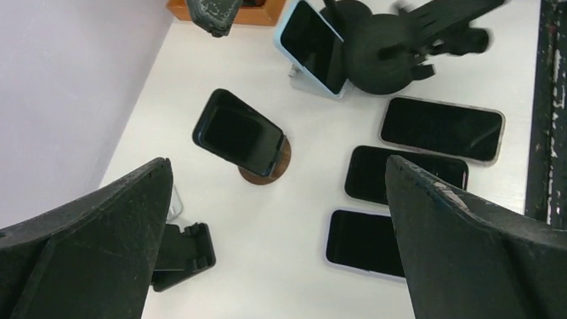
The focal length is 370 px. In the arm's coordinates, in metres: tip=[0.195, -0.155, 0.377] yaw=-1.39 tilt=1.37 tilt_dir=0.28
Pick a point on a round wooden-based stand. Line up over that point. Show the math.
Round wooden-based stand: pixel (285, 156)
Where the gripper would land: (412, 255)
Gap right in the image ≈ -0.161 m
Gap up in the image ≈ 0.151 m
Image right, in the arm's axes = (cos(yaw), sin(yaw)) = (cos(-1.39), sin(-1.39)) = (0.180, -0.984)
Image up, in the arm's axes = (-sin(yaw), cos(yaw)) = (0.984, 0.180)
Move = gap right · image right + gap up · image up = -0.161 · (0.180, -0.984) + 0.151 · (0.984, 0.180) = (0.120, 0.186) m
Goal = tip + move = (0.195, -0.155) + (0.120, 0.186) = (0.315, 0.031) m
Distance to move = √(0.120² + 0.186²) = 0.221 m
Lined up already (within 0.02 m)? 0.221 ≥ 0.02, so no
